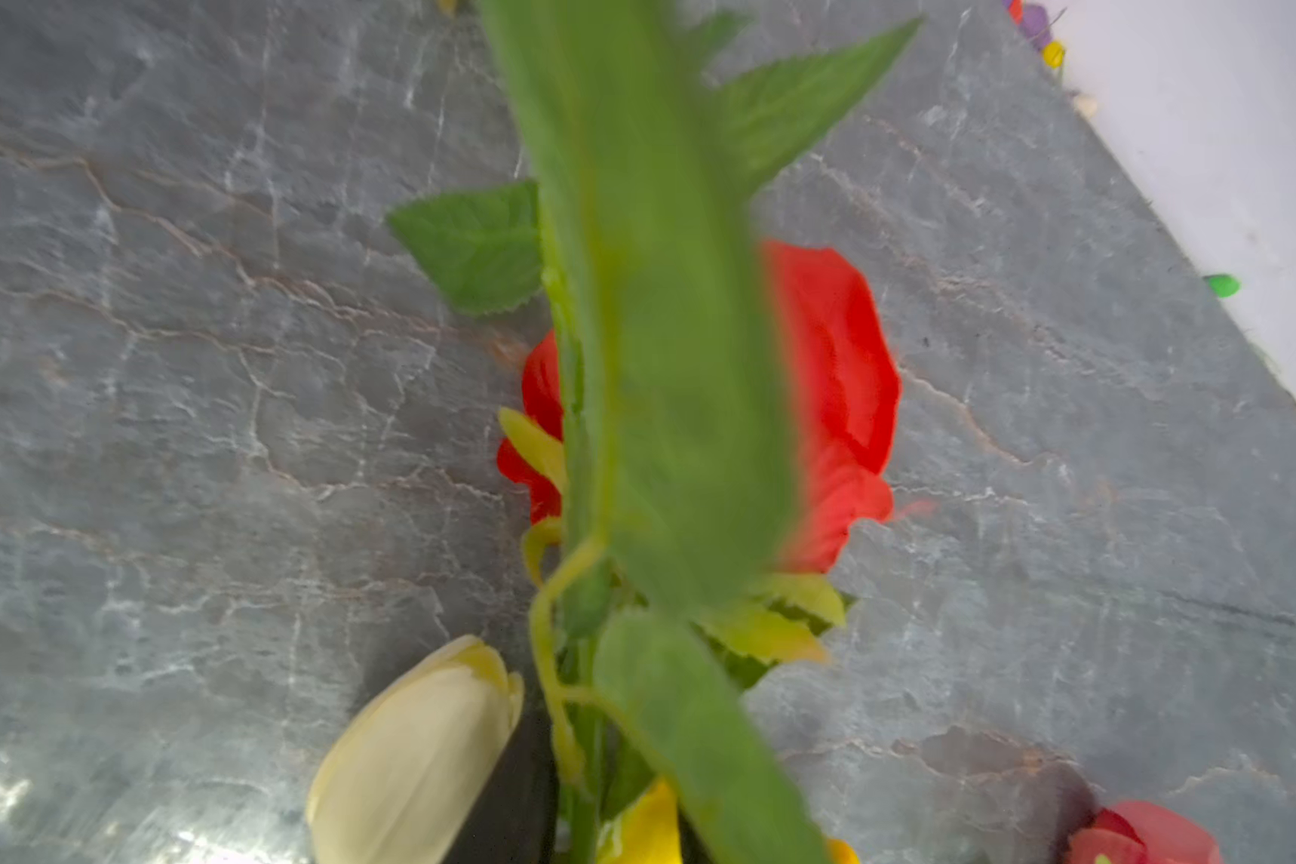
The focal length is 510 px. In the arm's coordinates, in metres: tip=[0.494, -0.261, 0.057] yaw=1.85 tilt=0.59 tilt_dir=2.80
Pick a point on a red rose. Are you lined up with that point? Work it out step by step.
Red rose: at (1164, 853)
Going straight down, the gripper lands at: (558, 658)
Gap right in the picture: about 0.201 m
Gap up in the picture: about -0.079 m
Picture right, in the arm's axes = (cos(yaw), sin(yaw)) = (cos(1.85), sin(1.85)) = (-0.276, 0.961)
Picture up, in the arm's axes = (-sin(yaw), cos(yaw)) = (-0.961, -0.276)
Move = gap right * picture right + gap up * picture up = 0.201 * (-0.276, 0.961) + (-0.079) * (-0.961, -0.276) = (0.020, 0.215) m
New position = tip + move = (0.494, -0.261) + (0.020, 0.215) = (0.514, -0.046) m
Distance to move = sqrt(0.020^2 + 0.215^2) = 0.216 m
Lined up (within 0.02 m)? 0.216 >= 0.02, so no
